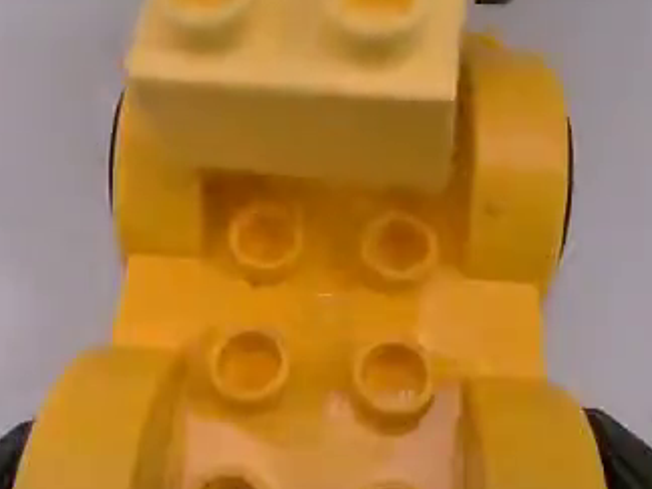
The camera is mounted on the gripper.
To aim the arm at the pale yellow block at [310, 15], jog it 0.000 metres left and 0.052 metres up.
